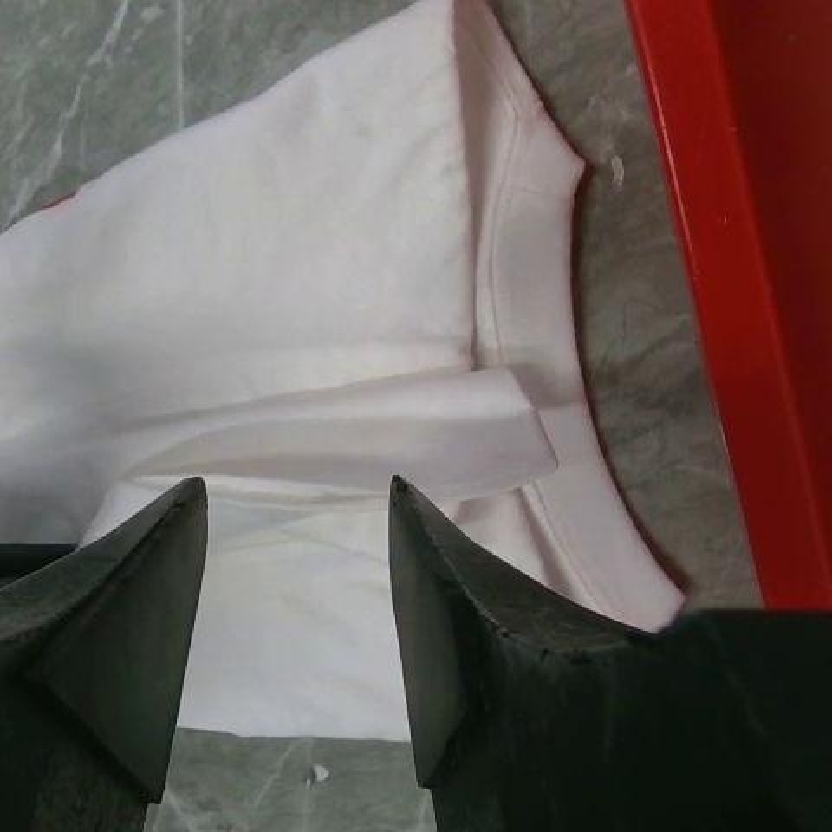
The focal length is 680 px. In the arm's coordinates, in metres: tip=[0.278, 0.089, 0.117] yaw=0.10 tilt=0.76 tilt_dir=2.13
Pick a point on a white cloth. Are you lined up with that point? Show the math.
White cloth: pixel (302, 304)
Going straight down, the gripper lands at: (411, 414)
Gap right in the image ~ -0.044 m
Gap up in the image ~ 0.037 m
Image right, in the arm's axes = (cos(yaw), sin(yaw)) = (cos(0.10), sin(0.10)) = (0.995, 0.100)
Image up, in the arm's axes = (-sin(yaw), cos(yaw)) = (-0.100, 0.995)
Move = gap right * image right + gap up * image up = -0.044 * (0.995, 0.100) + 0.037 * (-0.100, 0.995) = (-0.047, 0.032) m
Goal = tip + move = (0.278, 0.089) + (-0.047, 0.032) = (0.231, 0.121) m
Distance to move = sqrt((-0.047)**2 + 0.032**2) = 0.057 m
Lined up (within 0.02 m)? 0.057 >= 0.02, so no
